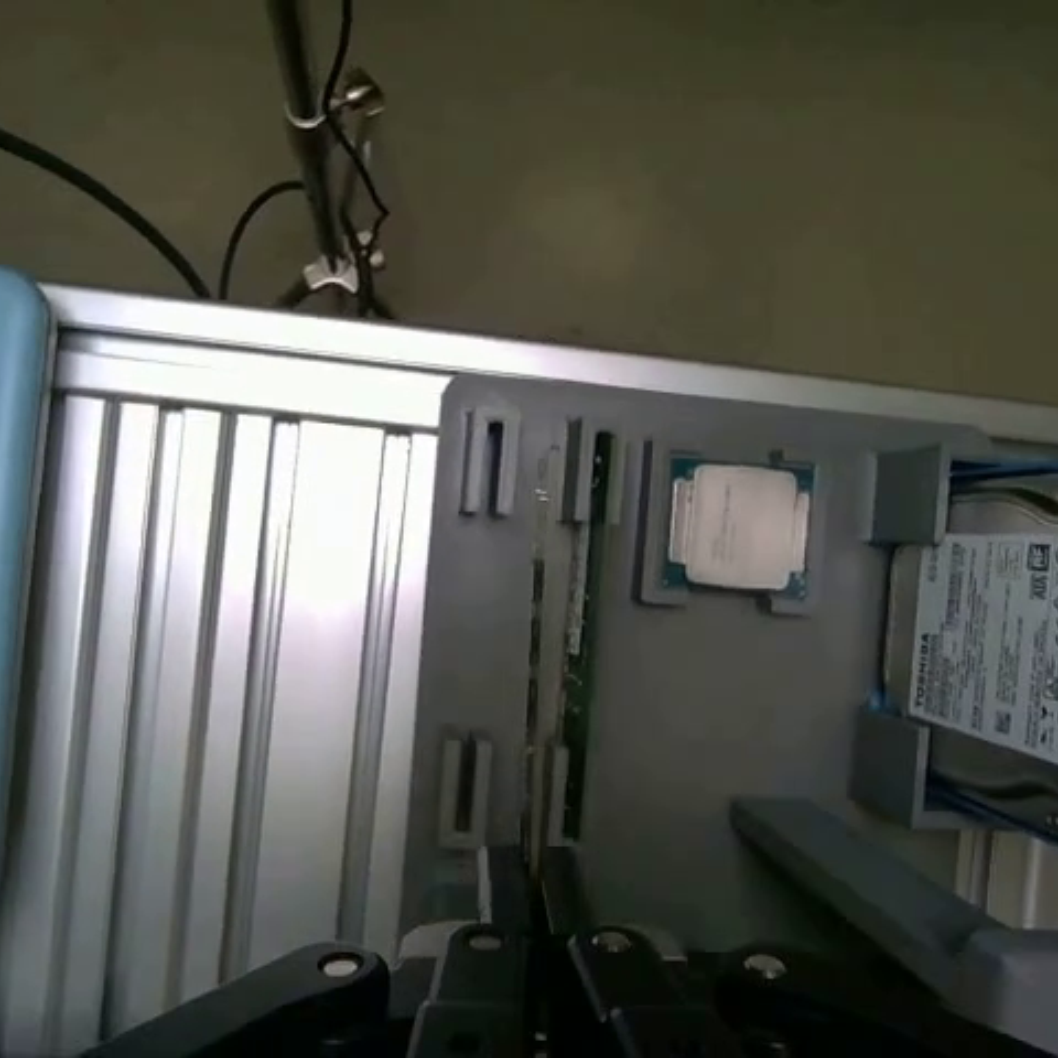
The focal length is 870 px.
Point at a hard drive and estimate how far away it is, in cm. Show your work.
Location: (1023, 633)
Opposite edges: (1023, 472), (1023, 827)
Size in pixels = 827 - 472 = 355 px
Actual size ≈ 10.3 cm
Distance = focal length · actual size / size in pixels = 870 · 10.3 / 355 = 25.2 cm
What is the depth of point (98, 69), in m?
1.129
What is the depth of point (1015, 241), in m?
1.269
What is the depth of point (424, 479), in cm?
31.2
